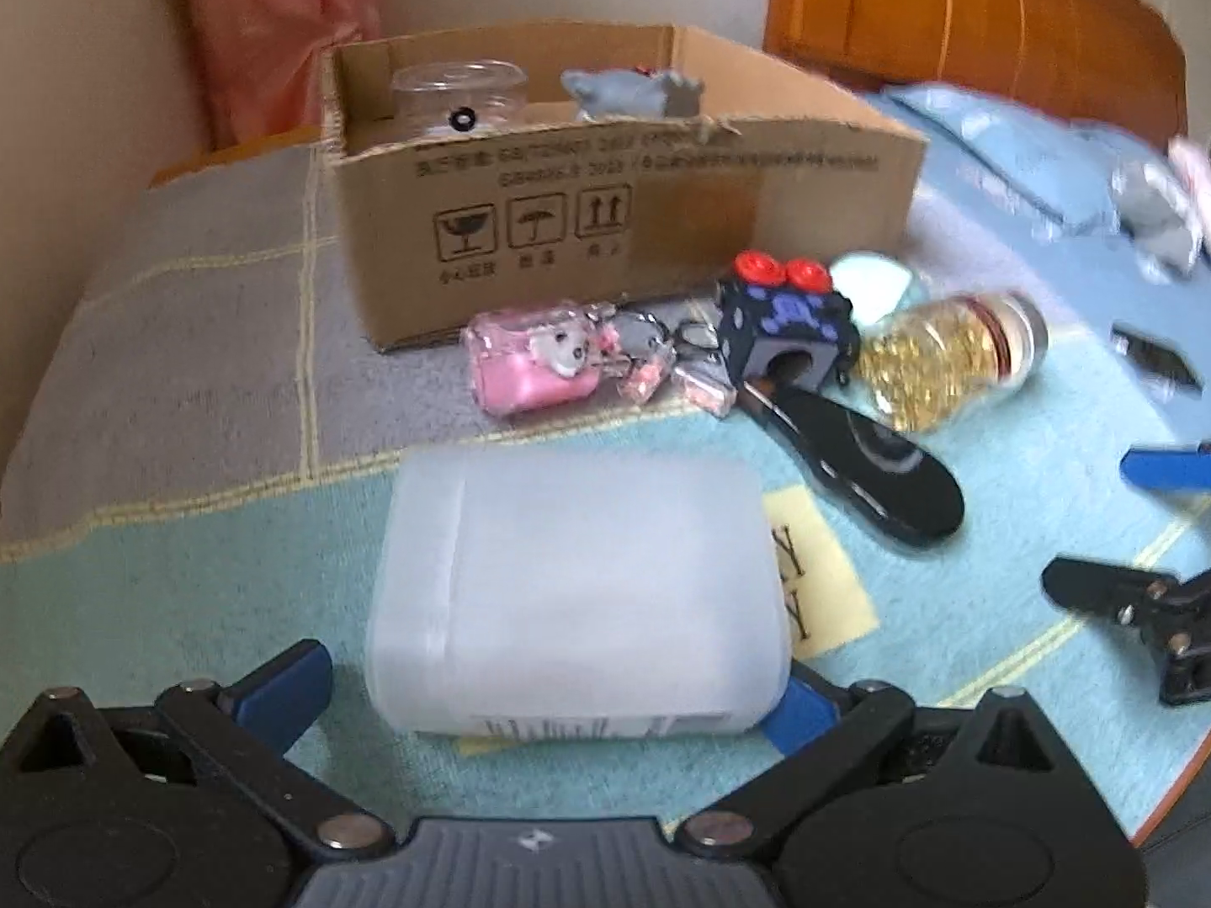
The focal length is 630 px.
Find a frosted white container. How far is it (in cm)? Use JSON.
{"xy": [553, 592], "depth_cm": 11.7}
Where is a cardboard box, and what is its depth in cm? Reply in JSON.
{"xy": [539, 211], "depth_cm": 19.1}
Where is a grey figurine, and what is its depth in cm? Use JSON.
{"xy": [666, 93], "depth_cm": 25.5}
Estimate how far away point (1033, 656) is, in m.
0.144
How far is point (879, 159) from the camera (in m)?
0.205
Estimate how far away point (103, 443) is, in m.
0.191
